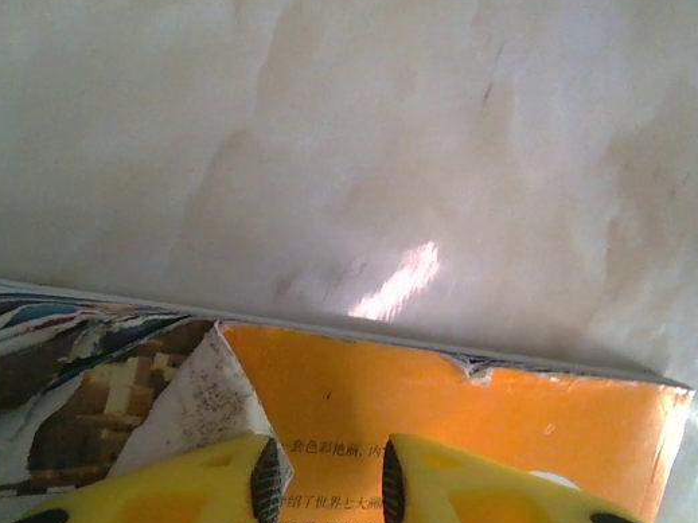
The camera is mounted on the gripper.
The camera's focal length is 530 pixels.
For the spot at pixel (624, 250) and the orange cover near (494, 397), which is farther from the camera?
spot at pixel (624, 250)

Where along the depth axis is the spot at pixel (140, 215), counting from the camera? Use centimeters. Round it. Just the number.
8

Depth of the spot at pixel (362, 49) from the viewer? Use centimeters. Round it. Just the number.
9

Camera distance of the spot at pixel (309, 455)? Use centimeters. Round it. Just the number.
9

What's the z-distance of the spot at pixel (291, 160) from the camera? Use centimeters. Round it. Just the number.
9

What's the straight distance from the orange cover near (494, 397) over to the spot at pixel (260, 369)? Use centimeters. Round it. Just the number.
5

